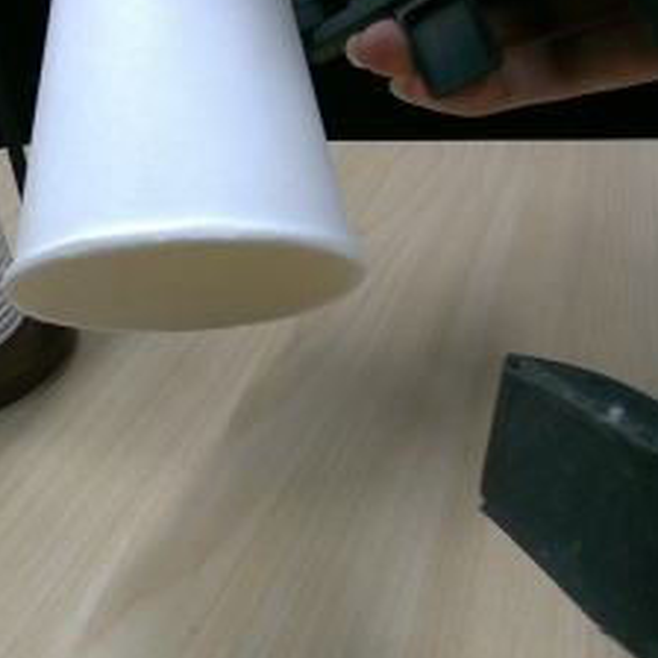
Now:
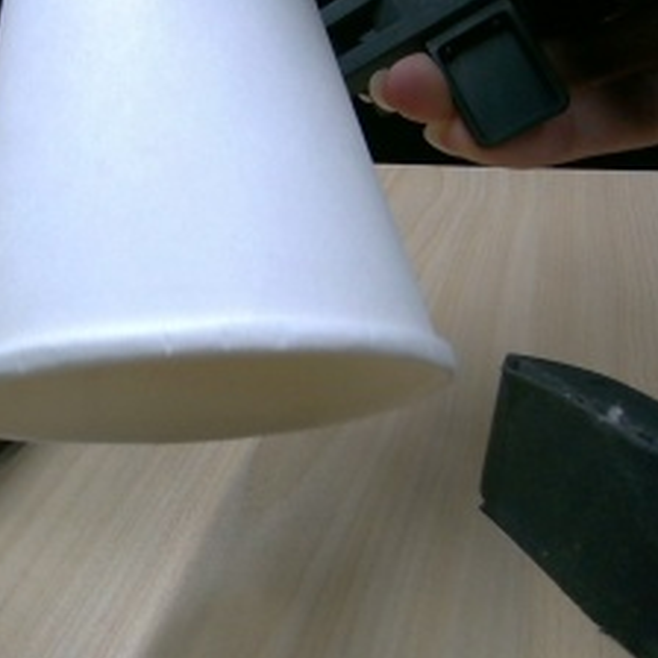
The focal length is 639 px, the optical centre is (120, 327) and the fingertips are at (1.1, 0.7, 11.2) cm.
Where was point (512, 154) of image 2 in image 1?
[460, 102]
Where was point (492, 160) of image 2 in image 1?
[444, 107]
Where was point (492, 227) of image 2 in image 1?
[480, 194]
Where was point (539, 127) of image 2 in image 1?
[481, 80]
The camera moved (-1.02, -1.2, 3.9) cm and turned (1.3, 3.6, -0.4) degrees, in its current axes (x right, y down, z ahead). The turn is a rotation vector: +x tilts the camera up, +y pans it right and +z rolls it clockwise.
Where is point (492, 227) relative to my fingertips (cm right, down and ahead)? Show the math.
In image 1: (480, 194)
Lens distortion: small
Without the rotation = (480, 194) rotated by (-1.3, -3.6, 0.4) degrees = (428, 215)
Parallax in x = 428 − 492 = -64 px
Pixels from centre = 428 − 120 = 308 px
Depth = (focal length × move right − pixels from centre × move ahead) / parallax = (639 × (-1.02) − 308 × 3.9) / (-64) = (-651.78 − 1201.2) / (-64) = -1852.98 / (-64) = 29.0 cm
Right of the camera ≈ 17.1 cm
Down from the camera ≈ -4.6 cm
From the fingertips = (right, down, depth) − fingertips = (17.1, -4.6, 29.0) − (1.1, 0.7, 11.2) = (16.0, -5.3, 17.8) cm
Would closing now pinch that exact spot? no
